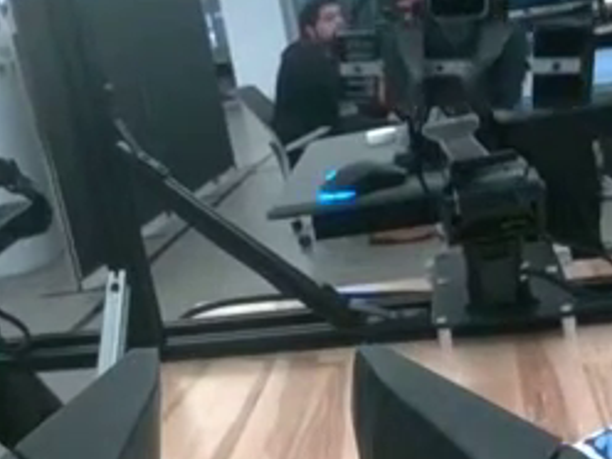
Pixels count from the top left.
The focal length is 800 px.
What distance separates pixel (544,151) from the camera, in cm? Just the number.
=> 107.5
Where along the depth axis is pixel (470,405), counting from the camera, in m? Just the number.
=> 0.088
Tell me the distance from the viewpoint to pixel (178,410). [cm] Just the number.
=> 72.4
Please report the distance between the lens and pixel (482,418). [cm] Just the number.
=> 8.5
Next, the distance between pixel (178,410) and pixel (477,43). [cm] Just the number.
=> 40.1
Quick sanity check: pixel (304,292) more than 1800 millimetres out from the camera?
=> no
